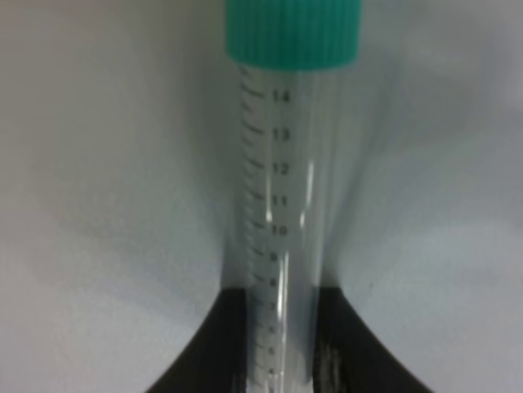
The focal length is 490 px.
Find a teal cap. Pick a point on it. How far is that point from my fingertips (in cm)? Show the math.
Where the fingertips would meet: at (279, 326), depth ≈ 12.0 cm
Teal cap: at (273, 34), depth ≈ 8.0 cm
Forward = object depth − fingertip depth = 8.0 − 12.0 = -4.0 cm
Right of the fingertips ≈ -0.3 cm
Down from the fingertips ≈ -5.7 cm
Distance = √(forward² + right² + down²) = √((-4.0)² + (-0.3)² + (-5.7)²) = 7.0 cm
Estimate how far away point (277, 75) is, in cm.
8.8
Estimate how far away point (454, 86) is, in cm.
9.0
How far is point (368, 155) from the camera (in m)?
0.096
